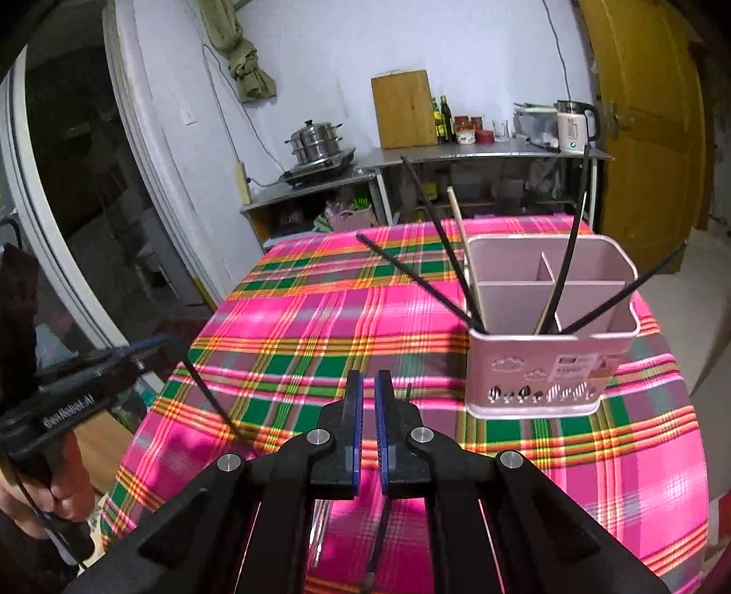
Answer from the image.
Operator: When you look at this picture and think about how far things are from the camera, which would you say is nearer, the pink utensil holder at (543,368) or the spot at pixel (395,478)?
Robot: The spot at pixel (395,478).
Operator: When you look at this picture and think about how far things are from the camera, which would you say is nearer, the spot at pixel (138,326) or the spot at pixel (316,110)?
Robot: The spot at pixel (316,110).
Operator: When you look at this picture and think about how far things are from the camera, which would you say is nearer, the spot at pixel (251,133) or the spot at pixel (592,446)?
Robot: The spot at pixel (592,446).
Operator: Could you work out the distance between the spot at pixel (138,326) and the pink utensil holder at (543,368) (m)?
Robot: 3.05 meters.
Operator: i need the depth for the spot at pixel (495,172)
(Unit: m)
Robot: 1.33 meters.
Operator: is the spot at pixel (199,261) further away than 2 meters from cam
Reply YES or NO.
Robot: NO.
